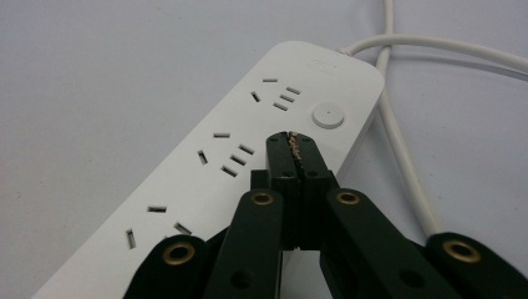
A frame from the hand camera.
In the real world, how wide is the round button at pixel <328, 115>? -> ~1.4 cm.
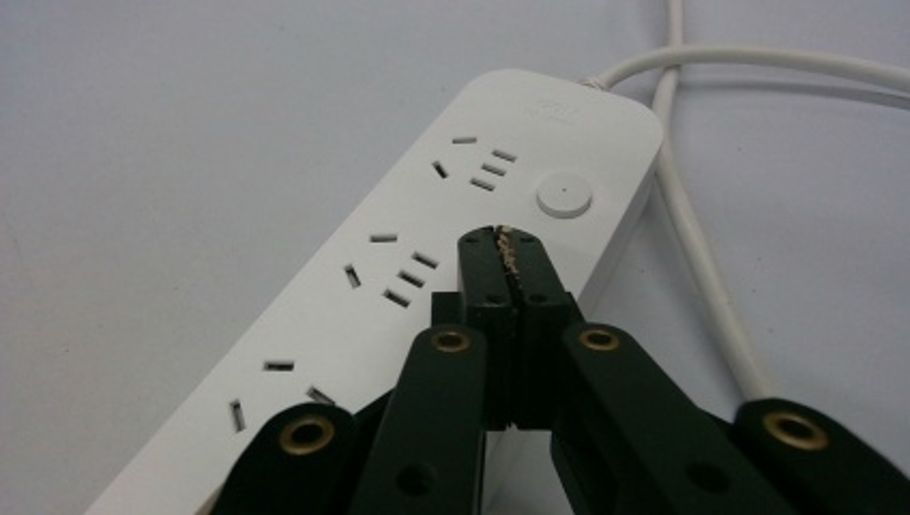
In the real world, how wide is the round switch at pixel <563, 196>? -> ~1.4 cm.
